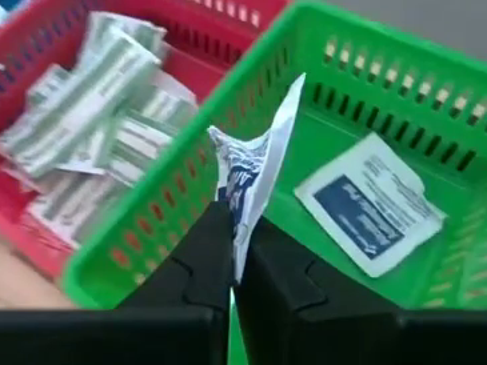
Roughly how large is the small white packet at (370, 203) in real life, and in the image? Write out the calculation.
Physical size ≈ 4.9 cm
Endpoints: (335, 160), (411, 251)
Size in pixels = √((411 − 335)² + (251 − 160)²) = 119 px
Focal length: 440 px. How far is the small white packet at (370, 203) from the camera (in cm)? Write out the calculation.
Distance from the camera = focal length × physical size ÷ size in pixels = 440 × 4.9 ÷ 119 = 18.1 cm
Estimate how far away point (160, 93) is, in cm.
21.9
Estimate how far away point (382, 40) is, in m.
0.174
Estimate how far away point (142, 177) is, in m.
0.150
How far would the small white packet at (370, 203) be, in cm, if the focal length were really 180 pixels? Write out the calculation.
Distance from the camera = focal length × physical size ÷ size in pixels = 180 × 4.9 ÷ 119 = 7.4 cm
